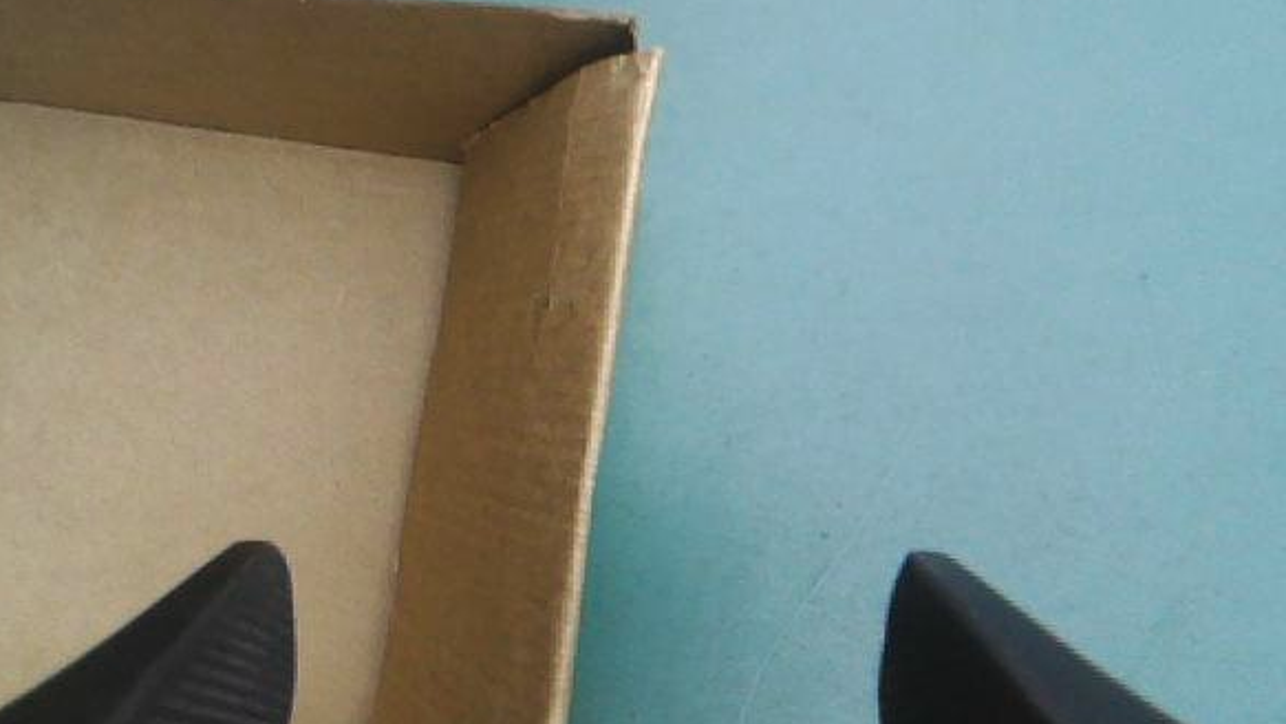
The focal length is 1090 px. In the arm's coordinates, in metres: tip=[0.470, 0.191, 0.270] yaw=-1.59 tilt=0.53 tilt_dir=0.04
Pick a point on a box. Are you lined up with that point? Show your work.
Box: at (250, 257)
Going straight down, the gripper lands at: (597, 566)
Error right in the image ≈ -0.099 m
Error up in the image ≈ 0.083 m
Image right, in the arm's axes = (cos(yaw), sin(yaw)) = (cos(-1.59), sin(-1.59)) = (-0.019, -1.000)
Image up, in the arm's axes = (-sin(yaw), cos(yaw)) = (1.000, -0.019)
Move = error right * image right + error up * image up = -0.099 * (-0.019, -1.000) + 0.083 * (1.000, -0.019) = (0.085, 0.097) m
New position = tip + move = (0.470, 0.191) + (0.085, 0.097) = (0.555, 0.288) m
Distance to move = sqrt(0.085^2 + 0.097^2) = 0.129 m
Lined up (within 0.02 m)? 0.129 >= 0.02, so no
